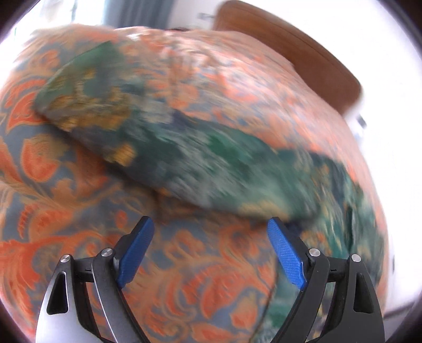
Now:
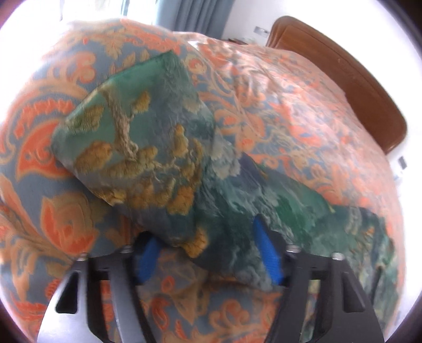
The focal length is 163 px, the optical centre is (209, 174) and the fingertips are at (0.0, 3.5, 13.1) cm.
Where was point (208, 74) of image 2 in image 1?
[143, 56]
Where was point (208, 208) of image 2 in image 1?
[135, 135]
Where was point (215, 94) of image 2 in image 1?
[149, 68]
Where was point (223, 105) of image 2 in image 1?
[155, 76]
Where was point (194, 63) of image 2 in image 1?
[129, 48]
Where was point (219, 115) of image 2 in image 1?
[151, 83]
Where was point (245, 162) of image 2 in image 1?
[175, 115]
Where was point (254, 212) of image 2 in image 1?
[183, 144]
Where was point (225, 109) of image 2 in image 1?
[157, 79]
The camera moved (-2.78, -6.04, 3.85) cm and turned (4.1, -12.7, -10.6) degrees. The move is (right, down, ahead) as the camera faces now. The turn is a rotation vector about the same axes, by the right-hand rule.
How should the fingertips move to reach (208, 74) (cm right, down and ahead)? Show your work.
Match in image 1: (143, 56)
Lens distortion: too large to triangulate
Estimated depth ≈ 20.3 cm
Right of the camera ≈ -0.1 cm
Down from the camera ≈ -14.3 cm
Offset = (right, down, depth) - fingertips = (-0.1, -14.3, 20.3) - (0.0, 3.5, 13.1) = (-0.1, -17.8, 7.2) cm
Would the fingertips close on that exact spot? no
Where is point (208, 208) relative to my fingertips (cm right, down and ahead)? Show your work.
Match in image 1: (135, 135)
Lens distortion: small
Without the rotation = (135, 135) rotated by (-4.1, 12.7, 10.6) degrees = (182, 141)
Shift in y = 141 - 208 = -67 px
Pixels from centre = 141 - 174 = -33 px
Depth = (focal length · move down - pixels from centre · move ahead) / shift = (163 · (-6.04) - (-33) · 3.85) / (-67) = (-984.52 - (-127.05)) / (-67) = -857.47 / (-67) = 12.8 cm
Right of the camera = (x - centre x) · depth / focal length = (208 - 209) · 12.8 / 163 = -0.1 cm
Down from the camera = (y - centre y) · depth / focal length = (208 - 174) · 12.8 / 163 = 2.7 cm
Offset = (right, down, depth) - fingertips = (-0.1, 2.7, 12.8) - (0.0, 3.5, 13.1) = (-0.1, -0.8, -0.3) cm
Would the fingertips close on that exact spot? yes
